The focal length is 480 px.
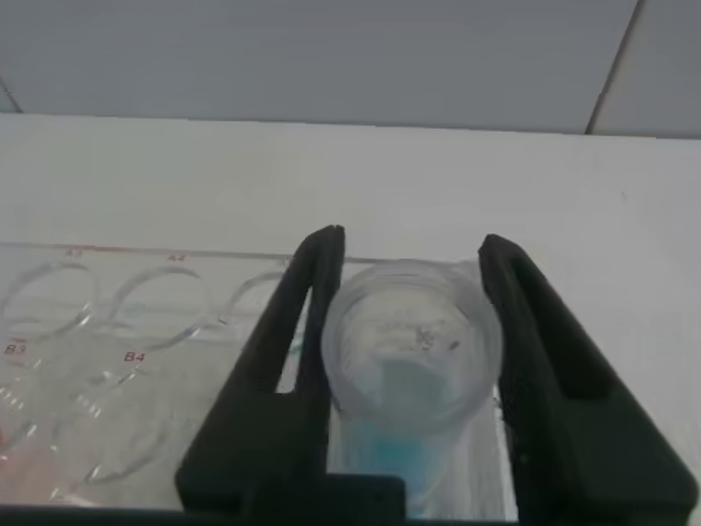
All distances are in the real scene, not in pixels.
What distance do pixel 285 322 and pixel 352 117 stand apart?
255mm

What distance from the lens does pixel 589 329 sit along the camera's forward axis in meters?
0.217

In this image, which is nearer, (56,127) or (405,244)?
(405,244)

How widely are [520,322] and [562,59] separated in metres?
0.248

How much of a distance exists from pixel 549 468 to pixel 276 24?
0.922ft

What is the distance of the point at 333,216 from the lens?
10.67 inches

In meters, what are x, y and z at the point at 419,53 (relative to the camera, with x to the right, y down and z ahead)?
(0.042, -0.126, 0.284)

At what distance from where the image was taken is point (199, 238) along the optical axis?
26.5 centimetres

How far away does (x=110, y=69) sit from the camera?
1.024ft

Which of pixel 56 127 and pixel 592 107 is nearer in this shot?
pixel 592 107

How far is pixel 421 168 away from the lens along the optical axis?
295 millimetres

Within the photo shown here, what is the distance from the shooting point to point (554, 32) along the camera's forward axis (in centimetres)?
26.6

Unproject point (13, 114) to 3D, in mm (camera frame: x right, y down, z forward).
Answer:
(-237, -105, 344)

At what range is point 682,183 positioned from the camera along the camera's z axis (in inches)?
10.96

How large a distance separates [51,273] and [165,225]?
2.47 inches

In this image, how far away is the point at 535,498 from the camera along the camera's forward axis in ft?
0.237

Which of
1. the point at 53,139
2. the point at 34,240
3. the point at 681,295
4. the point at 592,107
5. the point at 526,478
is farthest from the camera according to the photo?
the point at 53,139

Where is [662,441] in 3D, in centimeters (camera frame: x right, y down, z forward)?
(4.6, 2.6, 6.6)

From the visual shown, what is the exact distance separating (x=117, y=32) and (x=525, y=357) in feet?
1.026

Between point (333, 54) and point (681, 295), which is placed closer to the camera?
point (681, 295)

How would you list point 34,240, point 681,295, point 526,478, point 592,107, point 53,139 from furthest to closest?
point 53,139 > point 592,107 > point 34,240 > point 681,295 > point 526,478

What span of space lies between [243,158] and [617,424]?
278 mm

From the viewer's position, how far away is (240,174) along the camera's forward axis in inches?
11.75
